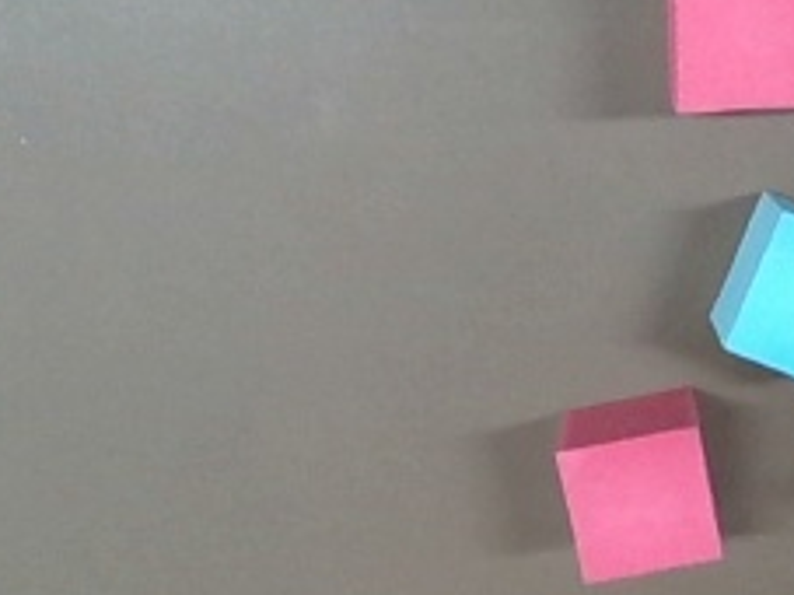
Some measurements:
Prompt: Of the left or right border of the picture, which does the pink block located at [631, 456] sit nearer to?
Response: right

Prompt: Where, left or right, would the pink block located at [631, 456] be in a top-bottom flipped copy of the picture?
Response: right

